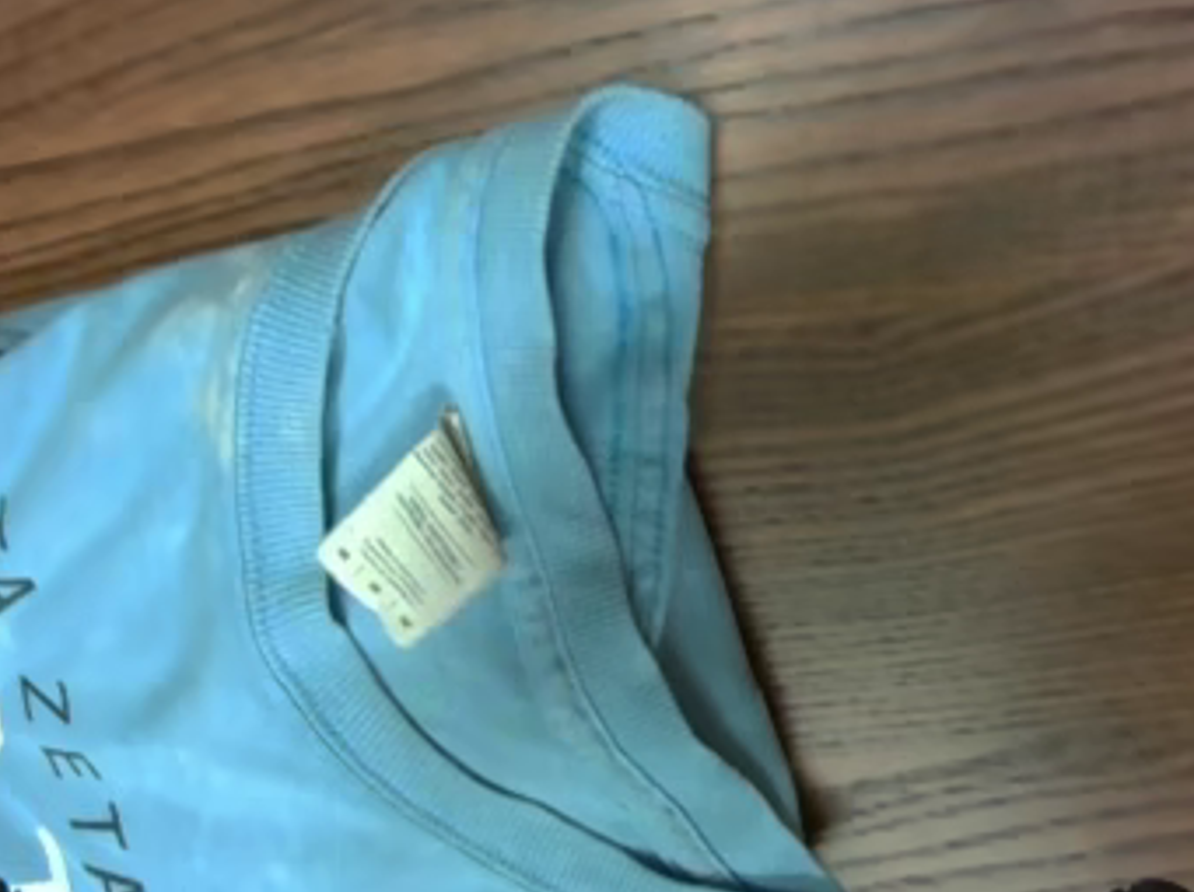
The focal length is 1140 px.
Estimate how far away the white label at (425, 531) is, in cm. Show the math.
Real span ≈ 2.9 cm
Endpoints: (379, 485), (483, 589)
Apparent span = sqrt((483 - 379)^2 + (589 - 485)^2) = 147 px
Distance = focal length * real span / apparent span = 1140 * 2.9 / 147 = 22.5 cm
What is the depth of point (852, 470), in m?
0.22
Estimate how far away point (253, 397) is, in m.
0.23
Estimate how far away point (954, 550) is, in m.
0.22
